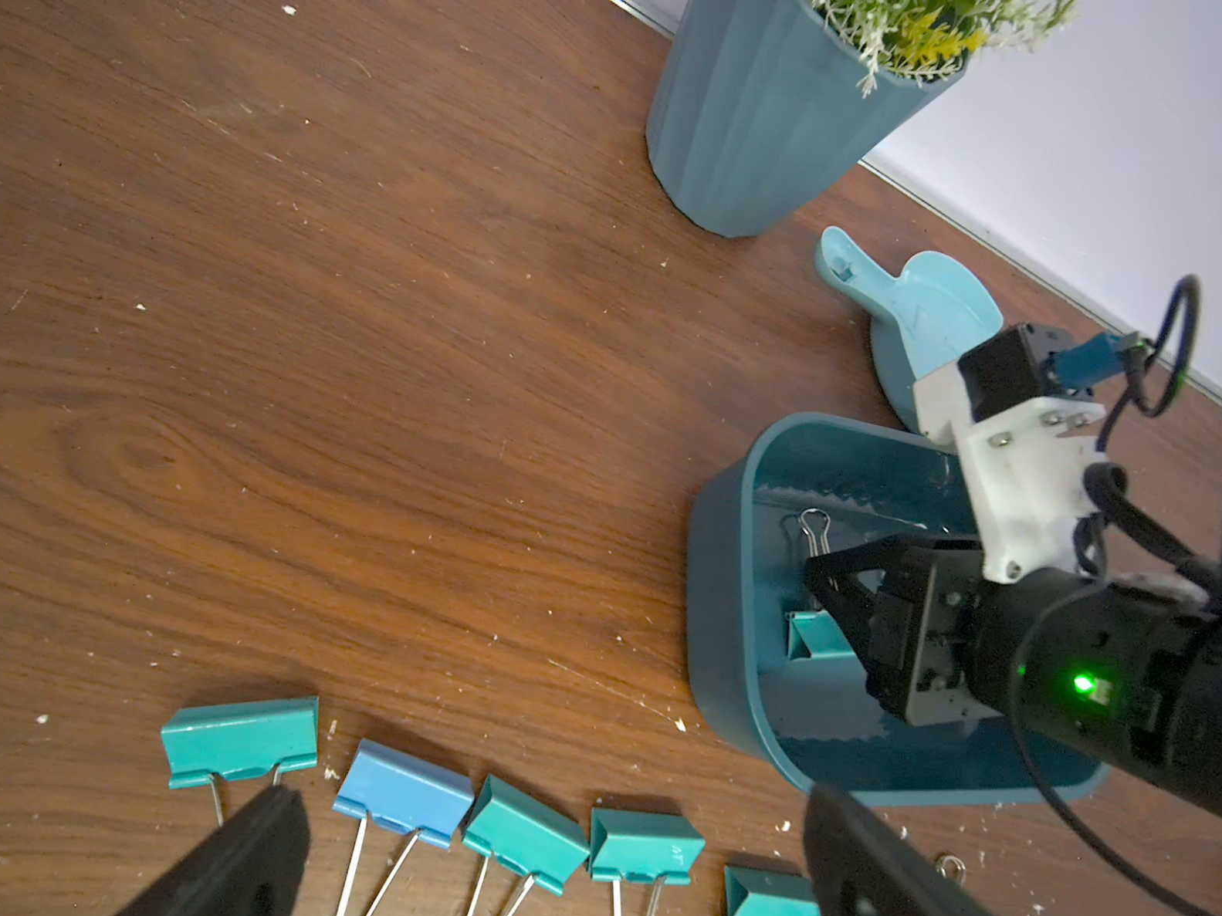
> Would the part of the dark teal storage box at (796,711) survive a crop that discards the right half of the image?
No.
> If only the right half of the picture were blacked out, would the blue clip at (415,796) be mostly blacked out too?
No.
